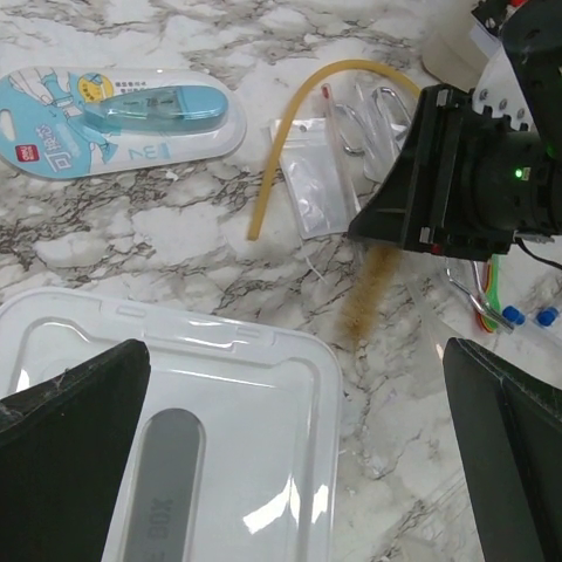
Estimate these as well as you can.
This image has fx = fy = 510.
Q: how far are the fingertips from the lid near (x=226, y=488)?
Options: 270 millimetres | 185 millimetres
185 millimetres
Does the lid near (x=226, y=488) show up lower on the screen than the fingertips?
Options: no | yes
yes
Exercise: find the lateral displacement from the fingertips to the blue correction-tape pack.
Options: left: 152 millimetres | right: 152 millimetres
left: 152 millimetres
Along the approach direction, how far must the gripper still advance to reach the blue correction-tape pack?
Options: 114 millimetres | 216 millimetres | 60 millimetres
216 millimetres
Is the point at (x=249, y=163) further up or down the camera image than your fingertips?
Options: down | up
up
